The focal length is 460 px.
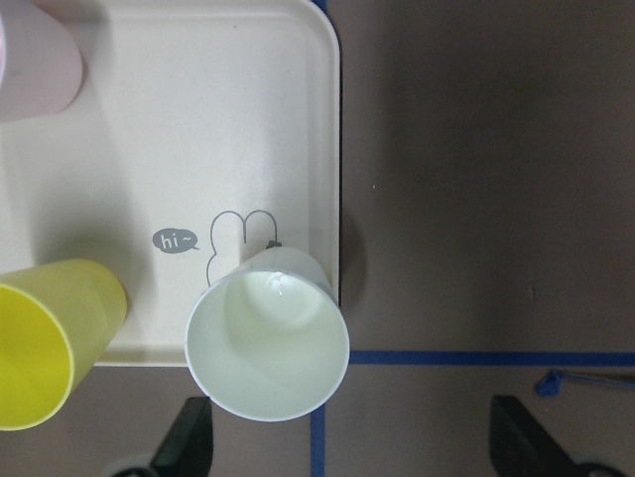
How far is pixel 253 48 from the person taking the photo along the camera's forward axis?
0.869ft

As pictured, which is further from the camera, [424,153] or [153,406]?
[153,406]

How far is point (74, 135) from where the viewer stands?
0.916ft

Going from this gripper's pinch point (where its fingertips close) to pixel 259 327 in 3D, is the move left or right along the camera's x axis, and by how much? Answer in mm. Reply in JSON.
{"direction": "left", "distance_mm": 51}

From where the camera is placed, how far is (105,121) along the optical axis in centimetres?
27.7

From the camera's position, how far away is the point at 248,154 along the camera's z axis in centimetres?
27.8

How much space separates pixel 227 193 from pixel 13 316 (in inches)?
5.44

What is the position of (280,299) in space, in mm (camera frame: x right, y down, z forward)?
(-25, 38, 296)

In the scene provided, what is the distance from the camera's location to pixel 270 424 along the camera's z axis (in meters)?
0.318

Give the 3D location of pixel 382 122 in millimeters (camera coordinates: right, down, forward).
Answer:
(37, -70, 274)

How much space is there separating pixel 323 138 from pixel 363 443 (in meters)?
0.209

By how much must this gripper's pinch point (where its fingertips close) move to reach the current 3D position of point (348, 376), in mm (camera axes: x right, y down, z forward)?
(7, 34, 149)

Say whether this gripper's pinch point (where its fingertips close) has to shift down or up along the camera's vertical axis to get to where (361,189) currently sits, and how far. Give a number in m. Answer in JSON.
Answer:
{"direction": "up", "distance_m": 0.089}

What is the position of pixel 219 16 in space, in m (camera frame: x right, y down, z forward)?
(-0.057, -0.128, 0.262)

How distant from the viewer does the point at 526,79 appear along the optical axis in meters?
0.266

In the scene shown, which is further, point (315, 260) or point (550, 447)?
point (315, 260)

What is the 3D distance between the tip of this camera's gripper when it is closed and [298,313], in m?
0.141

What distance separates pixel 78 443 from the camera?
1.065ft

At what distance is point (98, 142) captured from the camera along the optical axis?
28.0 cm

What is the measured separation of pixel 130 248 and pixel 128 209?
0.026 metres

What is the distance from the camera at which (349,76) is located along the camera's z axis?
10.58 inches

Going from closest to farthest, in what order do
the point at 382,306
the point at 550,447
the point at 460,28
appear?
the point at 550,447, the point at 460,28, the point at 382,306

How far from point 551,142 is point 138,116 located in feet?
0.809

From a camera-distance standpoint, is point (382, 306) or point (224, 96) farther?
point (382, 306)

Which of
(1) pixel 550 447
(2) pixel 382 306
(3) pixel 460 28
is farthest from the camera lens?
(2) pixel 382 306

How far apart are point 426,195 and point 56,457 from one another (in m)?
0.316

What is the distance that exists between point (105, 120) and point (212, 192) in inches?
3.00
